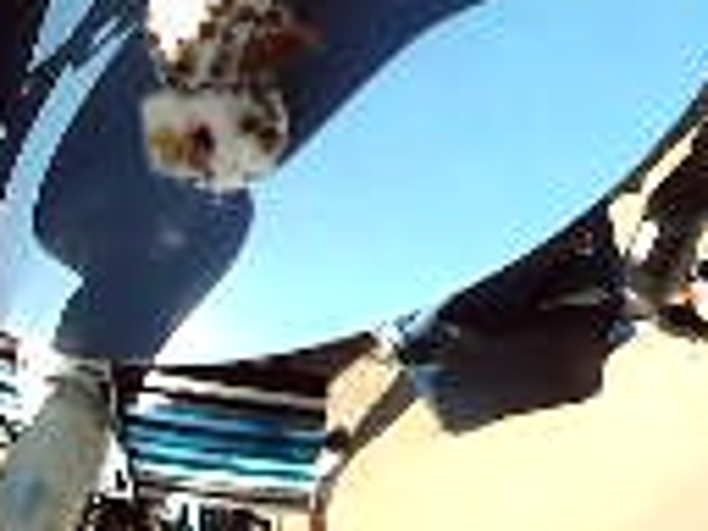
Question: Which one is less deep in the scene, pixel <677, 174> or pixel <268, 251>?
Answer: pixel <268, 251>

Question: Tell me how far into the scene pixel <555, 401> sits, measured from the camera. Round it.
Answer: 0.74 meters

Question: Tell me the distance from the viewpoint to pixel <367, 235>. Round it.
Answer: 0.35 meters

